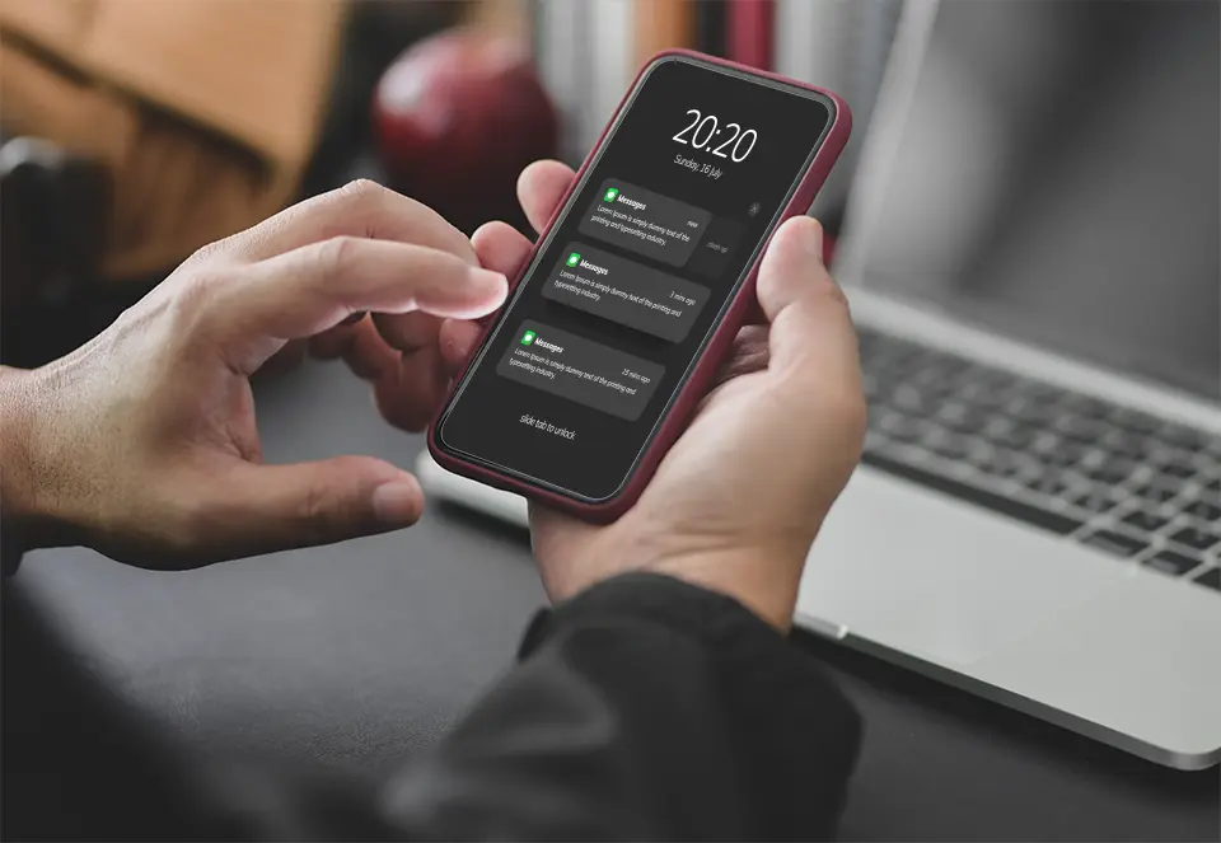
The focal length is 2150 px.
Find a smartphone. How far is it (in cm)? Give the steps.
Position in the image: (639, 284)
Edge pixels: (509, 490), (772, 78)
Apparent size = sqrt((772 - 509)**2 + (490 - 78)**2) = 489 px
True size ~ 14.2 cm
Distance = focal length * true size / apparent size = 2150 * 14.2 / 489 = 62.4 cm
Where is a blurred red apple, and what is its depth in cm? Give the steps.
Position in the image: (462, 123)
Edge pixels: (459, 29), (467, 228)
Apparent size = sqrt((467 - 459)**2 + (228 - 29)**2) = 199 px
True size ~ 8.2 cm
Distance = focal length * true size / apparent size = 2150 * 8.2 / 199 = 88.6 cm
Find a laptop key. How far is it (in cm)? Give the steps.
Position in the image: (976, 495)
Edge pixels: (864, 457), (1075, 528)
Apparent size = sqrt((1075 - 864)**2 + (528 - 457)**2) = 223 px
True size ~ 7.3 cm
Distance = focal length * true size / apparent size = 2150 * 7.3 / 223 = 70.4 cm
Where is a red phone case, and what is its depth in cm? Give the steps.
Position in the image: (707, 355)
Edge pixels: (539, 500), (818, 88)
Apparent size = sqrt((818 - 539)**2 + (500 - 88)**2) = 498 px
True size ~ 14.1 cm
Distance = focal length * true size / apparent size = 2150 * 14.1 / 498 = 60.9 cm
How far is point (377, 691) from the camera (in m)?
0.630
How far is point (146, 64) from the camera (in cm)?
83.3
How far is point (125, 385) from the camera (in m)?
0.575
